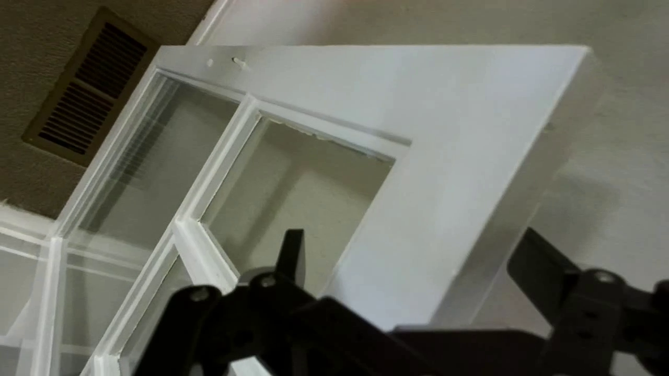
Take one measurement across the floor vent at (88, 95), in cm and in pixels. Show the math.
Actual span ≈ 33.3 cm
Edge pixels: (53, 153), (131, 25)
Span in pixels = √((131 - 53)² + (153 - 25)²) = 150 px
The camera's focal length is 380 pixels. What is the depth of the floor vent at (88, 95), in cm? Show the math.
Depth = focal length × actual span / span in pixels = 380 × 33.3 / 150 = 84.4 cm
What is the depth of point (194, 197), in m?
0.349
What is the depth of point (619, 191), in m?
0.203
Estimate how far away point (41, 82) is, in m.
0.802
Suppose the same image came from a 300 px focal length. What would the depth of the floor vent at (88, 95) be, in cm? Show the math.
Depth = focal length × actual span / span in pixels = 300 × 33.3 / 150 = 66.6 cm
